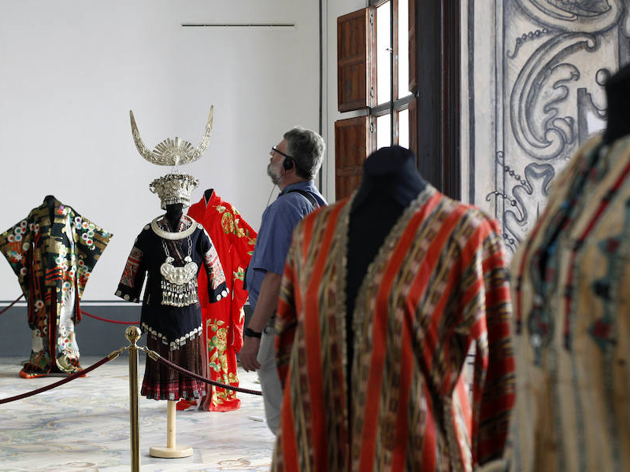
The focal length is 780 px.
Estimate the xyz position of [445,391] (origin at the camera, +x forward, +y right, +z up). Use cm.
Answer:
(157, 26, -31)

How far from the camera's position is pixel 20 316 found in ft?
28.2

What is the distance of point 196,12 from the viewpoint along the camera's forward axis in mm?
8962

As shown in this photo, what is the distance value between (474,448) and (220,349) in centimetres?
455

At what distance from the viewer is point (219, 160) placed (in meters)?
8.90

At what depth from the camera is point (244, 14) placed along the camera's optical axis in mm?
8966

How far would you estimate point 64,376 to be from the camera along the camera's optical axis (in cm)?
736

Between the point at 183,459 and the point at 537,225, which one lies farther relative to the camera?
the point at 183,459

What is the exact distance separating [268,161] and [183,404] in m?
3.54

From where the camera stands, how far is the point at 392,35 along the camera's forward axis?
24.0 feet

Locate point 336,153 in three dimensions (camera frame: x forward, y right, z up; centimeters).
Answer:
(777, 22, 82)

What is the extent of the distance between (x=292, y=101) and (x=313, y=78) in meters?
0.35

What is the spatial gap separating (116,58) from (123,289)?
5.05 meters

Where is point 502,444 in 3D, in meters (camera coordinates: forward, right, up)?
(1.52, 0.36, -0.41)

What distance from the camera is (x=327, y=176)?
8671mm

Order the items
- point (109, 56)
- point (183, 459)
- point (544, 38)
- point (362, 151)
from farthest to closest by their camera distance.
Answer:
1. point (109, 56)
2. point (362, 151)
3. point (183, 459)
4. point (544, 38)

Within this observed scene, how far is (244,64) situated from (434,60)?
6.23 m

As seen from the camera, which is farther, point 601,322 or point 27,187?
point 27,187

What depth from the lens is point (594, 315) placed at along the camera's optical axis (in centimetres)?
97

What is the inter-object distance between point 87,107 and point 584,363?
339 inches

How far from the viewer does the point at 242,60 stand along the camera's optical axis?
894 cm

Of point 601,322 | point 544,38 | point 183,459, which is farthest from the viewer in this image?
point 183,459

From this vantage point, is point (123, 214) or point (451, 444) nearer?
point (451, 444)
